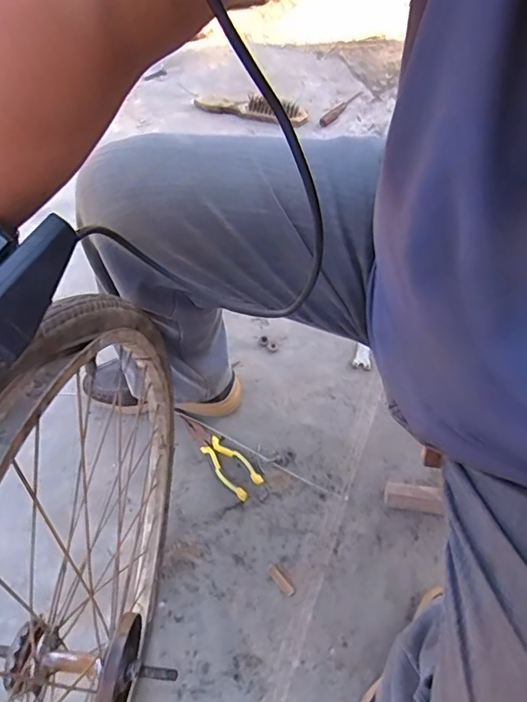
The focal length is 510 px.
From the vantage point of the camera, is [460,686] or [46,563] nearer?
[460,686]

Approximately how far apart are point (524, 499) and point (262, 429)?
52.6cm

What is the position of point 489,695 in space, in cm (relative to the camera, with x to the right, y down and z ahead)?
(13.9, 21.2, 31.2)

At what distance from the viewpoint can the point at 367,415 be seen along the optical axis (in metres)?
0.85

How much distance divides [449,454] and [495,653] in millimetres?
141

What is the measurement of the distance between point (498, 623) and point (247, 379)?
1.960ft

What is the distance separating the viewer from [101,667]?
0.42 metres

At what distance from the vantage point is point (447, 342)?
0.28m

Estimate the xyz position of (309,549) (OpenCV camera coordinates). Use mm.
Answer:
(69, 303, 773)

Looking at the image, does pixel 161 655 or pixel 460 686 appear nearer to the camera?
pixel 460 686

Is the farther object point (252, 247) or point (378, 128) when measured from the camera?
point (378, 128)

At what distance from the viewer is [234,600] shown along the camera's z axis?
2.441 ft

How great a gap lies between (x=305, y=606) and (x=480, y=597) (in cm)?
43.0

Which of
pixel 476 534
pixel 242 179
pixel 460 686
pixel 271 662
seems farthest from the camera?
pixel 271 662

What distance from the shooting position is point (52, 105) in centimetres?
22.3

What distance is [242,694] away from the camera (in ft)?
2.29

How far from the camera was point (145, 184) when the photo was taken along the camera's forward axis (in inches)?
16.94

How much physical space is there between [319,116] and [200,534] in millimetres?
913

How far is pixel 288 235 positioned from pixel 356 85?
34.94 inches

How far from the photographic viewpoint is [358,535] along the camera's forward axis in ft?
2.53

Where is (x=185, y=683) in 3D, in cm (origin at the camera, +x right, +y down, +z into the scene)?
(-10.9, 46.1, 70.4)

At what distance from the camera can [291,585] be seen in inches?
29.47

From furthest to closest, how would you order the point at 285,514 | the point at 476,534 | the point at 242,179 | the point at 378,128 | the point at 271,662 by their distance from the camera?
1. the point at 378,128
2. the point at 285,514
3. the point at 271,662
4. the point at 242,179
5. the point at 476,534
